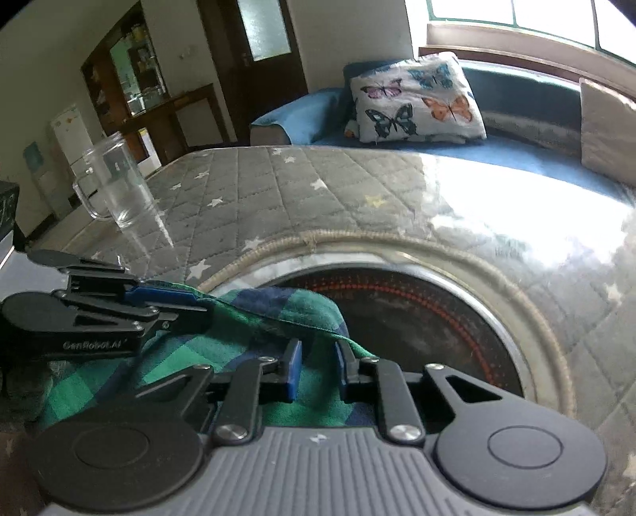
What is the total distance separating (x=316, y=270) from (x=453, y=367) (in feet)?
0.433

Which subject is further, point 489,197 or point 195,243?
point 195,243

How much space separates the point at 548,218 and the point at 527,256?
0.075 metres

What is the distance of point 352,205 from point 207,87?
8.588ft

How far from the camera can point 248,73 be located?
2135 mm

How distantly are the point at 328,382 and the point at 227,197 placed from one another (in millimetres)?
304

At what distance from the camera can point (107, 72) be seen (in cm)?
268.8

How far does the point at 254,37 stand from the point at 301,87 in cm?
86.3

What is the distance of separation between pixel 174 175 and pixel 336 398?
54.9 cm

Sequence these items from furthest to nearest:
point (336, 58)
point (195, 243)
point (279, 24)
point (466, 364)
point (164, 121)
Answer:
point (164, 121), point (279, 24), point (336, 58), point (195, 243), point (466, 364)

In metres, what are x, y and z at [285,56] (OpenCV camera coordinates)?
(-0.271, -1.747, 1.868)

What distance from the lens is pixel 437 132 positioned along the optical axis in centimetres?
114.7

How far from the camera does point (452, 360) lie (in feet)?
0.539

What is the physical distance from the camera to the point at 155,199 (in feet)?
1.471

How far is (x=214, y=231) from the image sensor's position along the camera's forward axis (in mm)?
316

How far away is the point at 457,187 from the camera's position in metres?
0.291

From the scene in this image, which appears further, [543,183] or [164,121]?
[164,121]

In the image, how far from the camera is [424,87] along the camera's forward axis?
113.2cm

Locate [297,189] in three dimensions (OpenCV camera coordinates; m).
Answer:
(-0.027, -0.104, 0.347)

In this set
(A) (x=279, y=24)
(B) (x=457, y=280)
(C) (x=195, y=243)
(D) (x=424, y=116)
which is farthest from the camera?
(A) (x=279, y=24)

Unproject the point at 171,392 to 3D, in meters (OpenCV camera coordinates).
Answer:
(-0.045, 0.036, 0.077)

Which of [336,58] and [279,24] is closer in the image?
[336,58]

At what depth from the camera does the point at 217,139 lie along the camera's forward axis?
254.5cm
